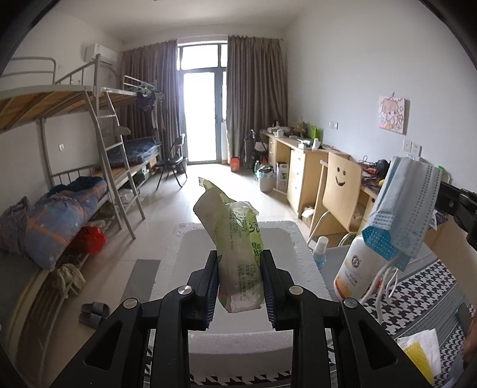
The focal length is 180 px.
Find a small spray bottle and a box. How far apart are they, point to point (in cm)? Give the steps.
Small spray bottle: pixel (320, 258), depth ≈ 26.9 cm
Box: pixel (282, 169), depth ≈ 230.0 cm
Difference in the image plane ≈ 72.3 cm
Depth difference = 230.0 - 26.9 = 203.1 cm
Total distance = sqrt(difference in the image plane^2 + depth difference^2) = sqrt(72.3^2 + 203.1^2) = 215.6 cm
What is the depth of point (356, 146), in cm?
143.4
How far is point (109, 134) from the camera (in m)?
1.274
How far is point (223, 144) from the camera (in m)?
3.357
